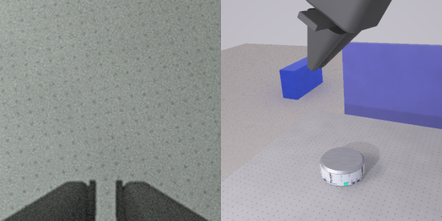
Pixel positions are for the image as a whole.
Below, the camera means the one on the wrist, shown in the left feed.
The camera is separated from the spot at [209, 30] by 402 mm.
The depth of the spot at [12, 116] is 382 mm.
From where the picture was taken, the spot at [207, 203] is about 361 mm away.
